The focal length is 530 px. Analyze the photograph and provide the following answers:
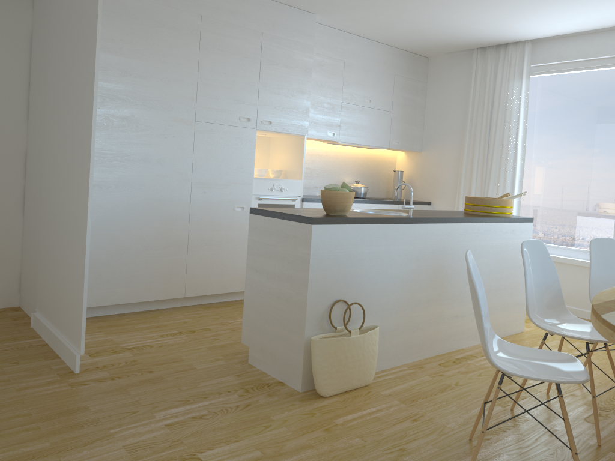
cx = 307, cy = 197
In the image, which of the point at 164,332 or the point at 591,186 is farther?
the point at 591,186

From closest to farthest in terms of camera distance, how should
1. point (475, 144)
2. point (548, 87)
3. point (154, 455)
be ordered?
point (154, 455) < point (548, 87) < point (475, 144)

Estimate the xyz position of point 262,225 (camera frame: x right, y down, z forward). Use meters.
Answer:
(-0.27, 0.17, 3.18)

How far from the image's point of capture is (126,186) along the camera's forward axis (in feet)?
13.1

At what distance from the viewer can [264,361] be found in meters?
3.13

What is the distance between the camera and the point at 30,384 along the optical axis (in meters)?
2.74

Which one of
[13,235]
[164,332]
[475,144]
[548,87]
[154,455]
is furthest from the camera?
[475,144]

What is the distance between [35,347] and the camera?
327 cm

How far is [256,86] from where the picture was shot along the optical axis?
468 cm

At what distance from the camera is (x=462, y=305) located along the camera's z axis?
12.5ft

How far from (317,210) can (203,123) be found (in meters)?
1.52

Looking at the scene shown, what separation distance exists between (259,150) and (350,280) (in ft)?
8.82

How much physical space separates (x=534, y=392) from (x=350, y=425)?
1260 millimetres

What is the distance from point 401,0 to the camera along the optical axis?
14.8 feet

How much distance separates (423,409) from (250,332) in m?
1.10

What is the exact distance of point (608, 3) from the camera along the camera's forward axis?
424cm

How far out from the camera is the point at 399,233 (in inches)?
130

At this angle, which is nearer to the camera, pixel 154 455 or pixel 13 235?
pixel 154 455

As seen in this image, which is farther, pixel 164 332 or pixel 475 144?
pixel 475 144

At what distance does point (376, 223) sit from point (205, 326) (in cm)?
163

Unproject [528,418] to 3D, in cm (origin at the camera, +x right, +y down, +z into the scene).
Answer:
(114, 114, 274)

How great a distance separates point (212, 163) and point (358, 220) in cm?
182

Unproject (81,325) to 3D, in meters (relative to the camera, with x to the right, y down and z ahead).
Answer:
(-1.25, 0.71, 2.93)
